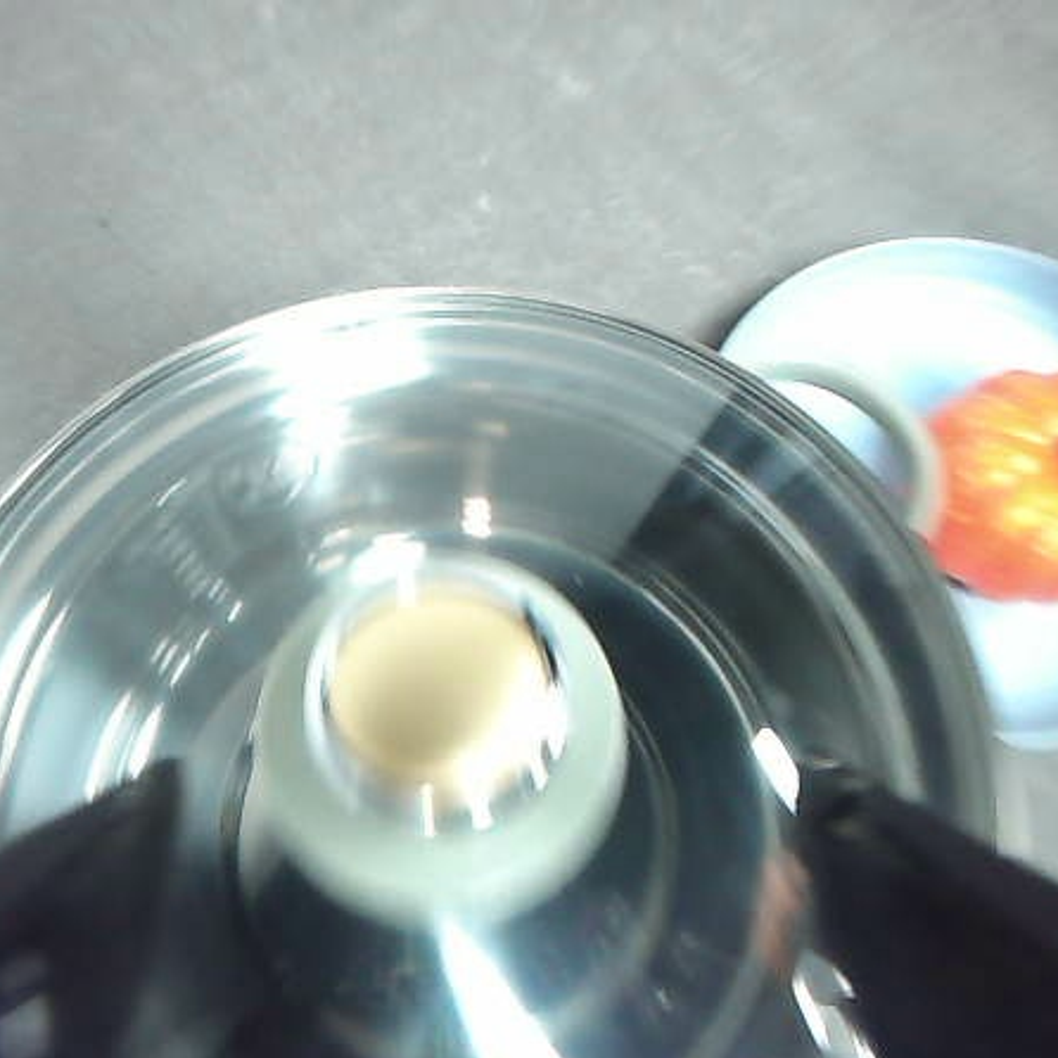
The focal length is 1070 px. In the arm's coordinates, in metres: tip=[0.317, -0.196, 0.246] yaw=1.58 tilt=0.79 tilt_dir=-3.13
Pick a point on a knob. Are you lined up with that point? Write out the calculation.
Knob: at (432, 743)
Going straight down, the gripper lands at: (490, 873)
Error right in the picture ≈ -0.010 m
Error up in the picture ≈ 0.017 m
Picture right, in the arm's axes = (cos(yaw), sin(yaw)) = (cos(1.58), sin(1.58)) = (-0.009, 1.000)
Picture up, in the arm's axes = (-sin(yaw), cos(yaw)) = (-1.000, -0.009)
Move = error right × picture right + error up × picture up = -0.010 × (-0.009, 1.000) + 0.017 × (-1.000, -0.009) = (-0.017, -0.010) m
Target = tip + move = (0.317, -0.196) + (-0.017, -0.010) = (0.300, -0.206) m
Distance to move = √((-0.017)² + (-0.010)²) = 0.01972 m
Lined up (within 0.02 m)? 0.01972 < 0.02, so yes
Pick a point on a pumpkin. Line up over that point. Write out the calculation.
Pumpkin: at (1049, 485)
Going straight down, the gripper lands at: (490, 873)
Error right in the picture ≈ 0.179 m
Error up in the picture ≈ 0.138 m
Picture right, in the arm's axes = (cos(yaw), sin(yaw)) = (cos(1.58), sin(1.58)) = (-0.009, 1.000)
Picture up, in the arm's axes = (-sin(yaw), cos(yaw)) = (-1.000, -0.009)
Move = error right × picture right + error up × picture up = 0.179 × (-0.009, 1.000) + 0.138 × (-1.000, -0.009) = (-0.140, 0.178) m
Target = tip + move = (0.317, -0.196) + (-0.140, 0.178) = (0.177, -0.018) m
Distance to move = √((-0.140)² + 0.178²) = 0.226 m
Lined up to begin with (within 0.02 m)? 0.226 ≥ 0.02, so no
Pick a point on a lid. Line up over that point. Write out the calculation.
Lid: at (143, 617)
Going straight down, the gripper lands at: (490, 873)
Error right in the picture ≈ -0.093 m
Error up in the picture ≈ 0.078 m
Picture right, in the arm's axes = (cos(yaw), sin(yaw)) = (cos(1.58), sin(1.58)) = (-0.009, 1.000)
Picture up, in the arm's axes = (-sin(yaw), cos(yaw)) = (-1.000, -0.009)
Move = error right × picture right + error up × picture up = -0.093 × (-0.009, 1.000) + 0.078 × (-1.000, -0.009) = (-0.077, -0.094) m
Target = tip + move = (0.317, -0.196) + (-0.077, -0.094) = (0.240, -0.290) m
Distance to move = √((-0.077)² + (-0.094)²) = 0.122 m
Lined up to begin with (within 0.02 m)? 0.122 ≥ 0.02, so no
